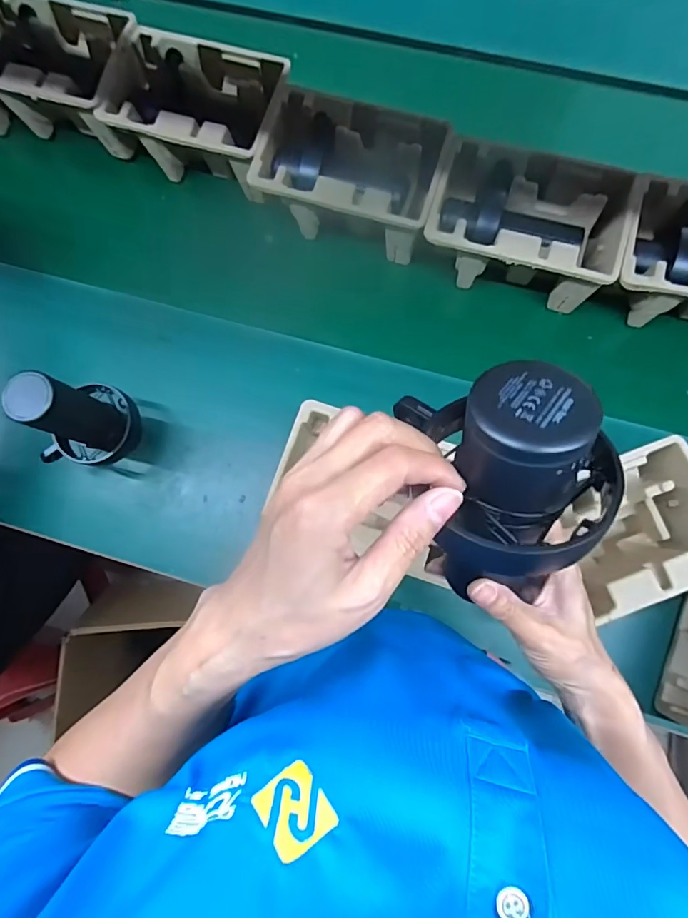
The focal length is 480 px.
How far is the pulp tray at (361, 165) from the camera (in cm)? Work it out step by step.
Edge pixels: (255, 151), (432, 201)
Actual size ≈ 24.2 cm
Apparent size = √((432 - 255)² + (201 - 151)²) = 184 px
Distance from the camera = focal length × actual size / apparent size = 480 × 24.2 / 184 = 63.1 cm
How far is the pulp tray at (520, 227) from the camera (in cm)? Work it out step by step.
Edge pixels: (433, 203), (624, 251)
Actual size ≈ 25.0 cm
Apparent size = √((624 - 433)² + (251 - 203)²) = 197 px
Distance from the camera = focal length × actual size / apparent size = 480 × 25.0 / 197 = 60.9 cm
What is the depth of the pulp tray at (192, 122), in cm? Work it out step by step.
Edge pixels: (104, 93), (260, 128)
Actual size ≈ 22.2 cm
Apparent size = √((260 - 104)² + (128 - 93)²) = 160 px
Distance from the camera = focal length × actual size / apparent size = 480 × 22.2 / 160 = 66.6 cm
